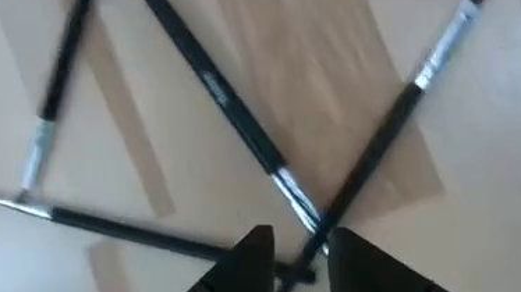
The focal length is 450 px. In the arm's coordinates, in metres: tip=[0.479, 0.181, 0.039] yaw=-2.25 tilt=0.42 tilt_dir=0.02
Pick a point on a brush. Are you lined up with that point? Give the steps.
Brush: pixel (385, 143)
Spot straight below the gripper: (327, 216)
Error right in the image ≈ 0.018 m
Error up in the image ≈ 0.025 m
Image right, in the arm's axes = (cos(yaw), sin(yaw)) = (cos(-2.25), sin(-2.25)) = (-0.628, -0.778)
Image up, in the arm's axes = (-sin(yaw), cos(yaw)) = (0.778, -0.628)
Move = error right × image right + error up × image up = 0.018 × (-0.628, -0.778) + 0.025 × (0.778, -0.628) = (0.008, -0.030) m
Goal = tip + move = (0.479, 0.181) + (0.008, -0.030) = (0.487, 0.151) m
Distance to move = √(0.008² + (-0.030)²) = 0.031 m
Lined up (within 0.02 m)? 0.031 ≥ 0.02, so no
